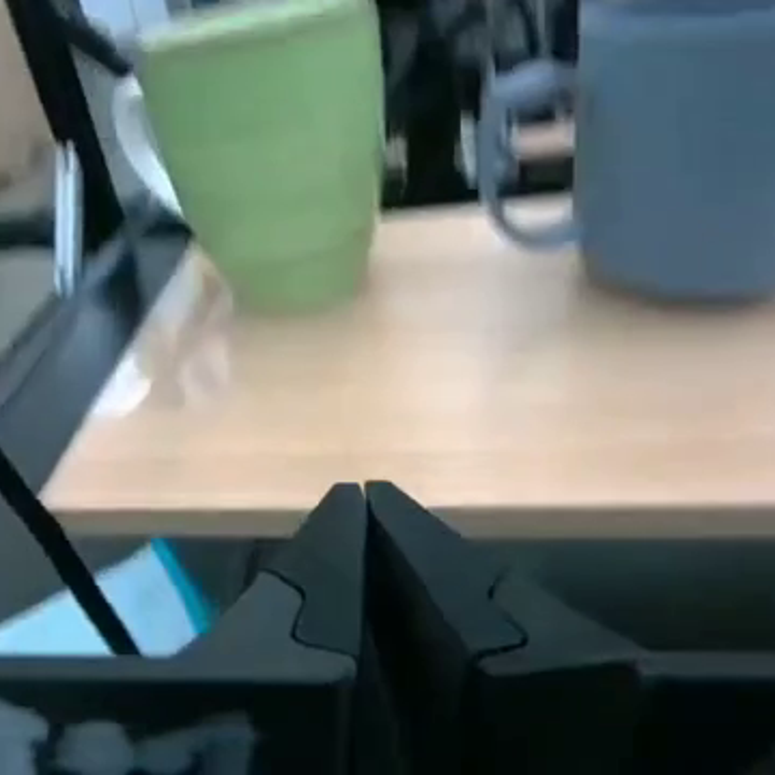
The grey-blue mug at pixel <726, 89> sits 168 millimetres from the gripper's fingertips.
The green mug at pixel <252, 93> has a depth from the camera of 221 millimetres.
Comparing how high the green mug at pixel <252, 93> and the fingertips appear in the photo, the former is higher.
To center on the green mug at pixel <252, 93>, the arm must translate left.
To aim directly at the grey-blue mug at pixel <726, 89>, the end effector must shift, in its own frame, up.
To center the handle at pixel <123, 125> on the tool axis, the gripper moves 82 millimetres left and 57 millimetres up.
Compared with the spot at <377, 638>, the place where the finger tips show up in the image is higher.
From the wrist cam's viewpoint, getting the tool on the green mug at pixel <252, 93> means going up.
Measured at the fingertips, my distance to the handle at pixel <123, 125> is 241 millimetres.
